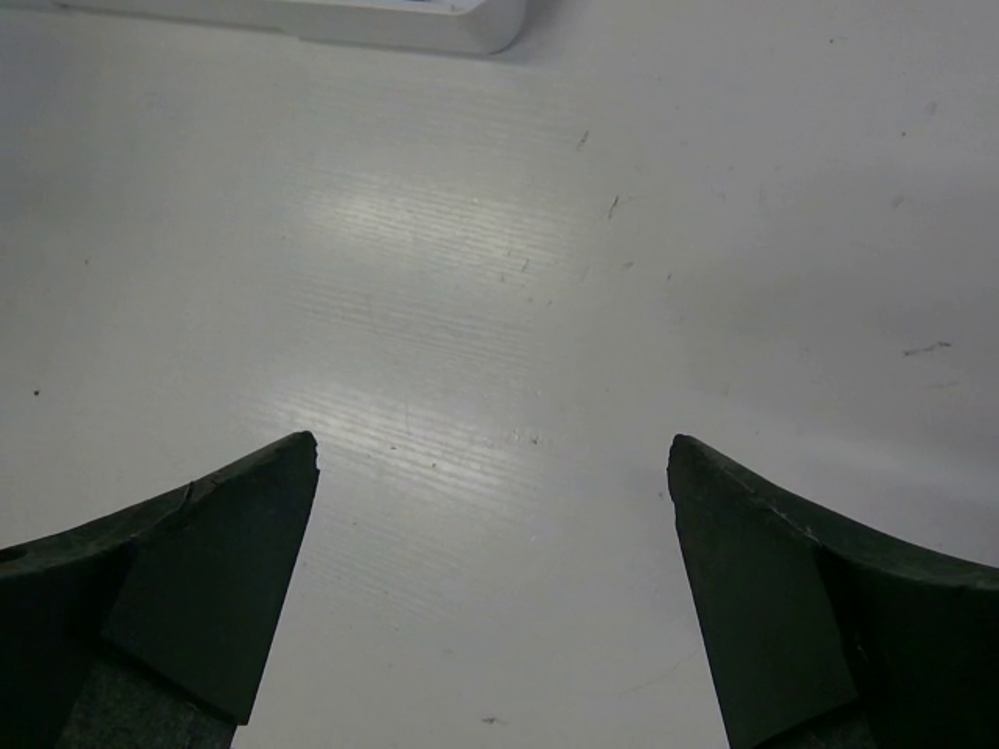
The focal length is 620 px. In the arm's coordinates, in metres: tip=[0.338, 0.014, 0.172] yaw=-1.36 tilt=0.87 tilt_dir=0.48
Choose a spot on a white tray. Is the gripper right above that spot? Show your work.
White tray: pixel (476, 27)
Going straight down, the gripper lands at: (603, 395)
Gap right in the picture ≈ -0.054 m
Gap up in the picture ≈ 0.171 m
Picture right, in the arm's axes = (cos(yaw), sin(yaw)) = (cos(-1.36), sin(-1.36)) = (0.209, -0.978)
Picture up, in the arm's axes = (-sin(yaw), cos(yaw)) = (0.978, 0.209)
Move = gap right × picture right + gap up × picture up = -0.054 × (0.209, -0.978) + 0.171 × (0.978, 0.209) = (0.156, 0.089) m
Target = tip + move = (0.338, 0.014) + (0.156, 0.089) = (0.494, 0.103) m
Distance to move = √(0.156² + 0.089²) = 0.180 m
Lined up (within 0.02 m)? 0.180 ≥ 0.02, so no
